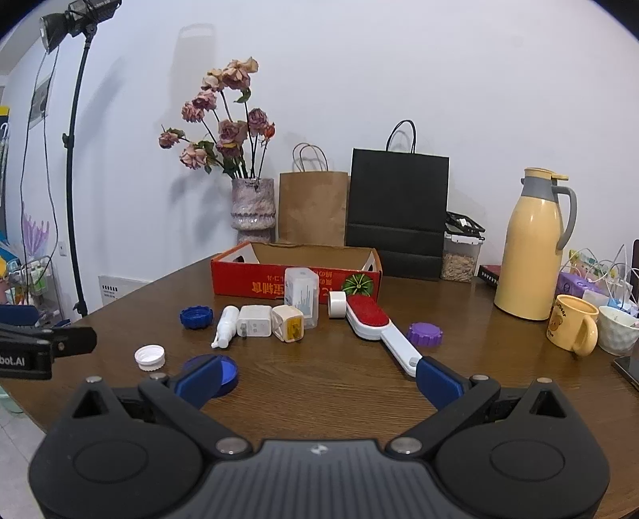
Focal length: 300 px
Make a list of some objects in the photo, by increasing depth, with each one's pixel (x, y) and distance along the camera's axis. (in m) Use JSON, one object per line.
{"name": "blue plastic lid", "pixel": [230, 377], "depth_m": 0.306}
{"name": "white plastic cap", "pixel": [148, 357], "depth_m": 0.319}
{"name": "white plastic bottle", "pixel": [227, 325], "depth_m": 0.401}
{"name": "purple plastic lid", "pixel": [419, 334], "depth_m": 0.417}
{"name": "blue plastic lid", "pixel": [195, 317], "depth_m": 0.427}
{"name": "red and white brush", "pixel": [367, 319], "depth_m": 0.430}
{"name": "clear plastic container", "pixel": [302, 284], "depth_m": 0.434}
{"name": "yellow thermos jug", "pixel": [536, 239], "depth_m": 0.464}
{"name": "red cardboard box", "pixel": [249, 270], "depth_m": 0.548}
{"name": "black paper bag", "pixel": [397, 207], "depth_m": 0.717}
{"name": "clear plastic container", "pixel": [461, 253], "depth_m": 0.723}
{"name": "flower vase", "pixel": [253, 212], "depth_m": 0.788}
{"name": "brown paper bag", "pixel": [312, 205], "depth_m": 0.806}

